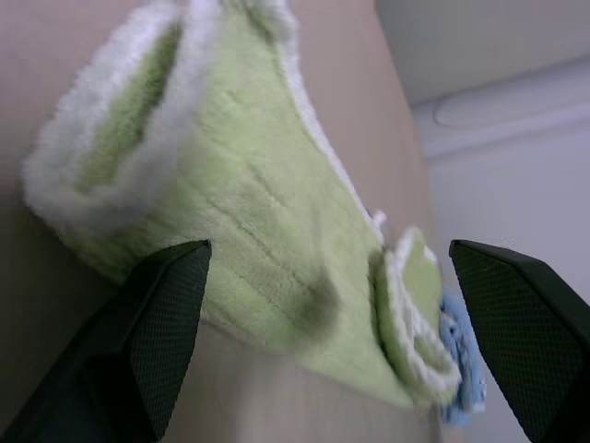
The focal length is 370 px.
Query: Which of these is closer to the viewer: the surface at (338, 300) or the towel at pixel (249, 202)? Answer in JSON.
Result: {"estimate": "towel at pixel (249, 202)"}
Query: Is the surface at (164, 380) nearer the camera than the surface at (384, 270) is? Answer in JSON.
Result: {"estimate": true}
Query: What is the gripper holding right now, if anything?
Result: Nothing that can be seen; its fingers are open.
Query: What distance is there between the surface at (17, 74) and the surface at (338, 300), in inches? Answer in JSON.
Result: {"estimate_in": 5.4}
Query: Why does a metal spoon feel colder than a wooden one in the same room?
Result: Metal conducts heat away from your hand faster than wood does, even though both are at the same temperature.
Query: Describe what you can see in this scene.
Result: A light green cloth with fluffy white edges lies rumpled on a plain brownish surface, with some of it folded over. A blue cloth-like item is partly visible behind it on the right, and pale surfaces fill the background. Two black gripper fingers reach in from the lower left and right.
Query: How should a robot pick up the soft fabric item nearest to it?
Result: Pinch a raised fold or edge of the fabric between the fingers and lift it slowly.
